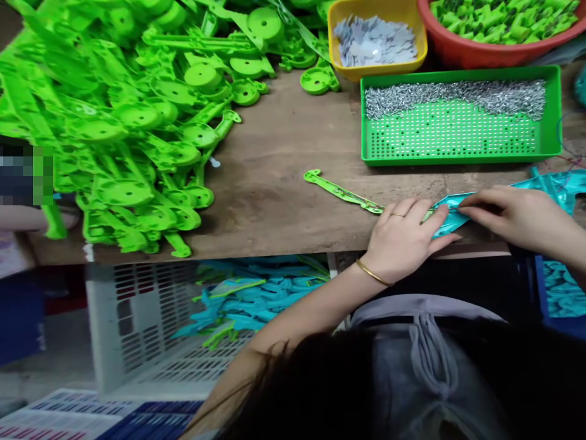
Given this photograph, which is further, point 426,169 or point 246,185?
point 246,185

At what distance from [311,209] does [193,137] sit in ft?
0.707

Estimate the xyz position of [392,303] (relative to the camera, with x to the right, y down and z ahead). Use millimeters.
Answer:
(153, 181, 288)

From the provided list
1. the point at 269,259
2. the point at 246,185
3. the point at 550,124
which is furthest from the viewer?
the point at 269,259

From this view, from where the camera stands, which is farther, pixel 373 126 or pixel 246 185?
pixel 246 185

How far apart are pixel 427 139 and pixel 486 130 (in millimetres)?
81

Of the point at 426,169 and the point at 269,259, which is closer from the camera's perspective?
the point at 426,169

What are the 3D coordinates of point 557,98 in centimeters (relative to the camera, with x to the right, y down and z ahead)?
(29.2, -19.2, 12.9)

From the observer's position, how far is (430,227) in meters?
0.176

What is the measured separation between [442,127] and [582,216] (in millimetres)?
250

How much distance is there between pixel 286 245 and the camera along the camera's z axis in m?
0.325

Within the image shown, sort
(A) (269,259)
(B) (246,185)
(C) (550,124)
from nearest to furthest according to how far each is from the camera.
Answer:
(C) (550,124) < (B) (246,185) < (A) (269,259)

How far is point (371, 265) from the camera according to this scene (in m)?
0.205

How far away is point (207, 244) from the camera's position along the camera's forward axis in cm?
39.0

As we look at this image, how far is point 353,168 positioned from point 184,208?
9.49 inches

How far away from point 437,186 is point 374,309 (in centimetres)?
29.0

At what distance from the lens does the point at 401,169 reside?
24.5cm

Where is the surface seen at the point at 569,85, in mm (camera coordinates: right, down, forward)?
(342, -238, 138)

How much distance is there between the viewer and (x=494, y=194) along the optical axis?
0.456 ft

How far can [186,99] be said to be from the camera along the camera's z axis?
359mm

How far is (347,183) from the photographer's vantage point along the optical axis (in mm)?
285

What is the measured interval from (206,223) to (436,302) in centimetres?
39.3

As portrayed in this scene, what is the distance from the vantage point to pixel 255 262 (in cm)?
95.2
